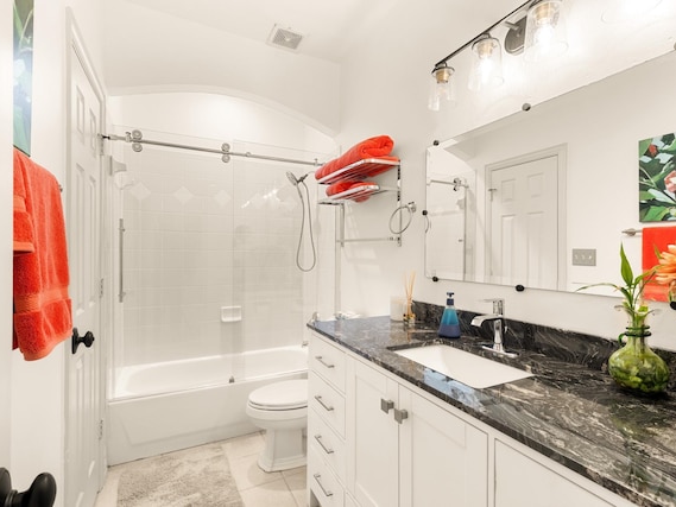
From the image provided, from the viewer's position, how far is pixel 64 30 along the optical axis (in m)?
1.32

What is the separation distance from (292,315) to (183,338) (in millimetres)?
892

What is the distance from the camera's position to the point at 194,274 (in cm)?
307

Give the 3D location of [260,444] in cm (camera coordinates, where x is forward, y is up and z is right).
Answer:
(244, -125, -50)

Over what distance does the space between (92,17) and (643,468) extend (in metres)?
2.55

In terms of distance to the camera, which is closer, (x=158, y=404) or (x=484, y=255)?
(x=484, y=255)

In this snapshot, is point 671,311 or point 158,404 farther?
point 158,404

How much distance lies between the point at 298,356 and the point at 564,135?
8.46 ft

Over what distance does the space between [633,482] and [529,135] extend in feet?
3.85

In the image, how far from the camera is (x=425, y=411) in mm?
1039

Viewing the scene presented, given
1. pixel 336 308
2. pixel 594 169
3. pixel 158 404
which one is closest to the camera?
pixel 594 169

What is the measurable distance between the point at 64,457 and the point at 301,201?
7.36ft

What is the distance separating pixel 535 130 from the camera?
1358mm

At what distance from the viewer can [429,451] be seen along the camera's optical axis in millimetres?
1028

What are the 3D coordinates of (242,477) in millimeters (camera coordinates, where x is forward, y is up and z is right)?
(2083, -1250, -525)

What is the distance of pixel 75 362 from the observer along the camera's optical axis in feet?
4.76

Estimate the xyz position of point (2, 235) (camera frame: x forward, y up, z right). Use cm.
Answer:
(52, 2, -45)

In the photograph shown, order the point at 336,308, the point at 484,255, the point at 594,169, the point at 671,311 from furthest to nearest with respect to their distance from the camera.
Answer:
the point at 336,308 → the point at 484,255 → the point at 594,169 → the point at 671,311

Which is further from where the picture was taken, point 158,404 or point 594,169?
point 158,404

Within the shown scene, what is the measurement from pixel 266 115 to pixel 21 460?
314 centimetres

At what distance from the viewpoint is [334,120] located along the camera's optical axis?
285cm

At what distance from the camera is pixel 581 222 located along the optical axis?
1195 millimetres

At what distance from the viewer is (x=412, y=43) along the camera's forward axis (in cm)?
203
